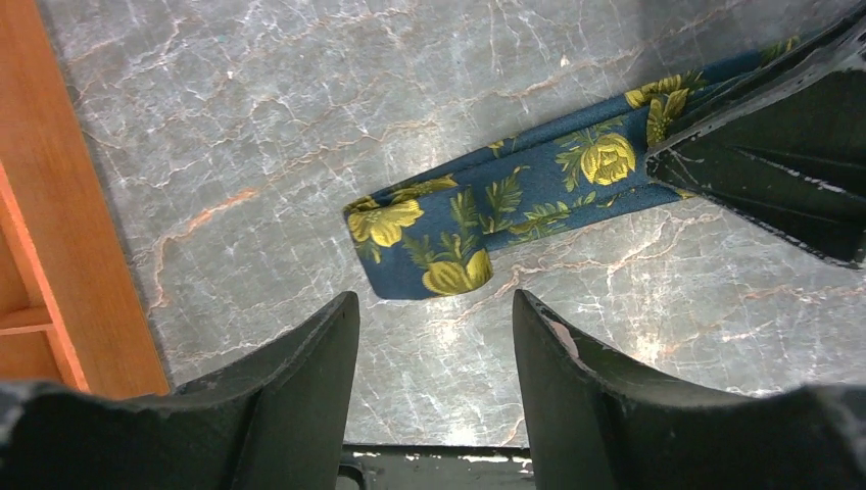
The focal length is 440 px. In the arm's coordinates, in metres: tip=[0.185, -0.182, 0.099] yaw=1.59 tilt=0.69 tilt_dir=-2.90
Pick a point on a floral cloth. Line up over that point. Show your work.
Floral cloth: at (555, 179)
Spot straight below the gripper: (450, 272)
Offset right in the picture ≈ 0.044 m
Offset up in the picture ≈ 0.036 m
Picture right, in the arm's axes = (cos(yaw), sin(yaw)) = (cos(1.59), sin(1.59)) = (-0.019, 1.000)
Picture up, in the arm's axes = (-sin(yaw), cos(yaw)) = (-1.000, -0.019)
Move = offset right * picture right + offset up * picture up = 0.044 * (-0.019, 1.000) + 0.036 * (-1.000, -0.019) = (-0.037, 0.043) m
Target = tip + move = (0.185, -0.182) + (-0.037, 0.043) = (0.148, -0.139) m
Distance to move = sqrt((-0.037)^2 + 0.043^2) = 0.057 m
Lined up already (within 0.02 m)? 0.057 >= 0.02, so no
